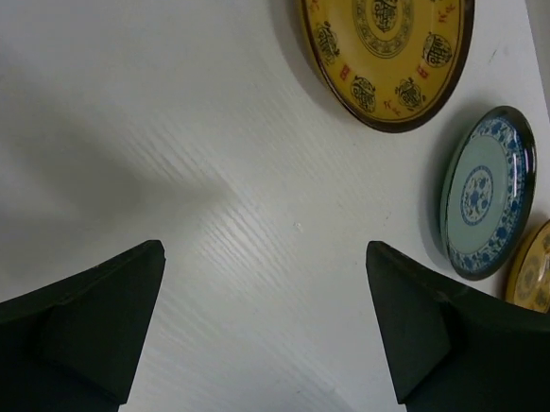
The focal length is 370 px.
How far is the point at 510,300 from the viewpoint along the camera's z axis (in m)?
0.382

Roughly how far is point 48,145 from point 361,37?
0.174 m

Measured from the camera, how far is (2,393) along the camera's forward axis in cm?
6.4

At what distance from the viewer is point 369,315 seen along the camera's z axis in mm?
270

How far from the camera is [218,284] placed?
196mm

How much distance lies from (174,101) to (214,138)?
0.025 meters

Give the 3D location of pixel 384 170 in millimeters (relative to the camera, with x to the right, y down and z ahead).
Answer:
(75, -24, 252)

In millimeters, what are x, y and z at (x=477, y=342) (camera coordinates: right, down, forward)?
(38, 26, 68)

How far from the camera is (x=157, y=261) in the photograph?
142 millimetres

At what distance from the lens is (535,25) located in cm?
33.4

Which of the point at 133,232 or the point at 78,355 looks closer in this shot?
the point at 78,355

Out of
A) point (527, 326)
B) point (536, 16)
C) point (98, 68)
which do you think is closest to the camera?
point (527, 326)

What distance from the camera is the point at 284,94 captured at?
7.80 inches

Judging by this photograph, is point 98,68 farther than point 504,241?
No

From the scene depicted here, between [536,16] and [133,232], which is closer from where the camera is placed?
[133,232]

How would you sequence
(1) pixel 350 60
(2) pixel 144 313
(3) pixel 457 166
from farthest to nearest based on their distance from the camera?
(3) pixel 457 166, (1) pixel 350 60, (2) pixel 144 313

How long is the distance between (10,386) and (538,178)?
47.1cm

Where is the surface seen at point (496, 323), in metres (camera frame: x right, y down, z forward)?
(0.041, 0.022, 0.066)

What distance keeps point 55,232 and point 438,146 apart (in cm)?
25.8

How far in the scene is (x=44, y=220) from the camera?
147 mm

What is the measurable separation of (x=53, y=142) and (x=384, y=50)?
190 mm

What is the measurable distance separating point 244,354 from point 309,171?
113 mm

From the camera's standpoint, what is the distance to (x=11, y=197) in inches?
5.52
